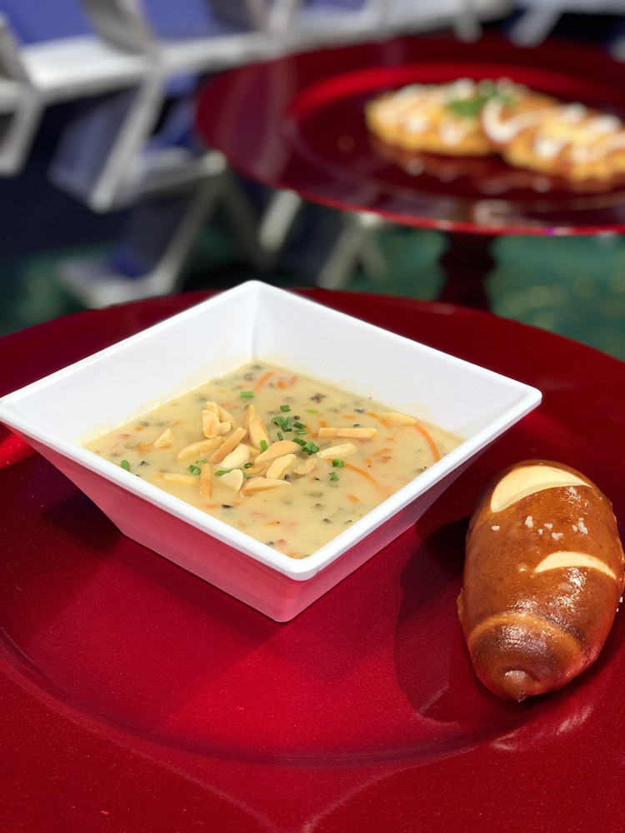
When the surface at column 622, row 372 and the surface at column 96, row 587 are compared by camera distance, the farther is the surface at column 622, row 372.
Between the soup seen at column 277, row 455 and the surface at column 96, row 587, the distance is 6 centimetres.
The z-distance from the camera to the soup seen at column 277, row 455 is 39 centimetres.
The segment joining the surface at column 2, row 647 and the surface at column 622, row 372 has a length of 23 centimetres.
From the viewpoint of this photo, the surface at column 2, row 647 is 35 centimetres away.
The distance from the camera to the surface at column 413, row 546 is 39 centimetres.
